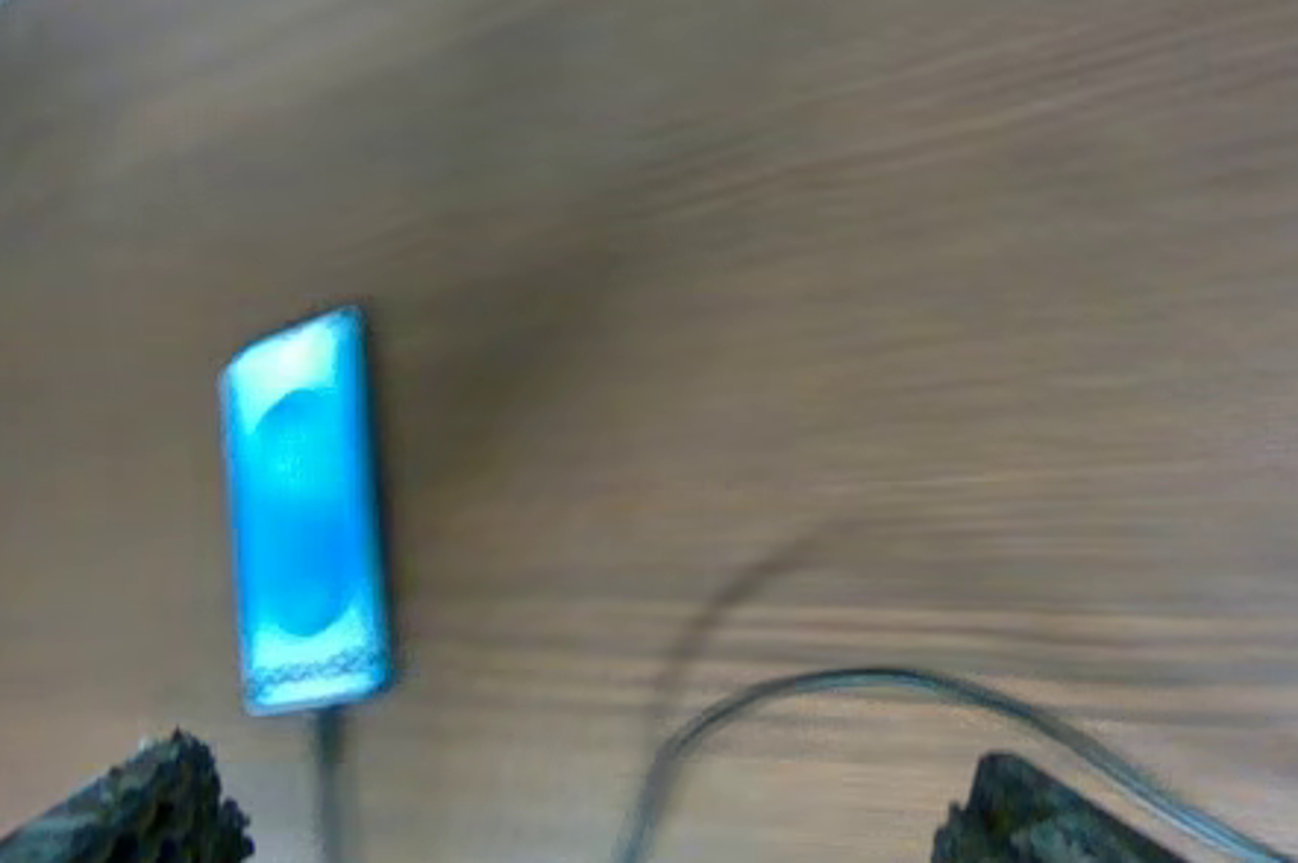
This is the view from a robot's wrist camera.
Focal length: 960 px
Question: Need to know how long the phone is before moving on. Use a full sentence.
Answer: The span of the phone along its longest direction is 15.8 cm.

